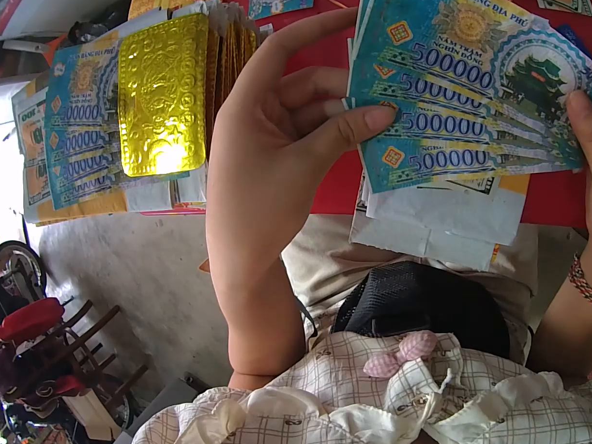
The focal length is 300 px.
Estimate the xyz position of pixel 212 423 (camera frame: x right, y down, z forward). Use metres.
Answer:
(-0.063, 0.128, 0.159)

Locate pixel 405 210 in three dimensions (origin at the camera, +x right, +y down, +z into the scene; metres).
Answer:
(0.082, -0.010, 0.214)

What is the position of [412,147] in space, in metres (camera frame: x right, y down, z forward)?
(0.064, -0.044, 0.158)

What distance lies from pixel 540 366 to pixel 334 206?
0.30 m

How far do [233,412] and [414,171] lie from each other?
0.20m

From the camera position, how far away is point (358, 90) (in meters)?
0.14

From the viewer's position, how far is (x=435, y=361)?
0.629 ft

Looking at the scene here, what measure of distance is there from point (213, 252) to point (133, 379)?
5.951ft

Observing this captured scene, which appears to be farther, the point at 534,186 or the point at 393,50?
the point at 534,186

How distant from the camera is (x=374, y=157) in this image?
167 mm

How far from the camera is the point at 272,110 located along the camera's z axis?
0.14 meters

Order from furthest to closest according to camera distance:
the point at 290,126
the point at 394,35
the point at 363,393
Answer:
1. the point at 363,393
2. the point at 290,126
3. the point at 394,35

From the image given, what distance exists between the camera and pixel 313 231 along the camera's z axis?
1.341ft

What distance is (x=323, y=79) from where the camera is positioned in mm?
146

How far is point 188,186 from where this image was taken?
17.1 centimetres

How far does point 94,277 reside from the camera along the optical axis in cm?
142.9

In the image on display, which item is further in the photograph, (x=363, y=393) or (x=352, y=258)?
(x=352, y=258)

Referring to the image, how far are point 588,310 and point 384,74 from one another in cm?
24.7

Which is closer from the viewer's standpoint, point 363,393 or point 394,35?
point 394,35

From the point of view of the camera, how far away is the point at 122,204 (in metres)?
0.18

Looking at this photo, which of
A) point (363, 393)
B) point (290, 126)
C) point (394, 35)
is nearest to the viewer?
point (394, 35)

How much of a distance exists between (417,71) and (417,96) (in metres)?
0.01

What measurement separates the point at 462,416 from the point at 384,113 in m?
0.18
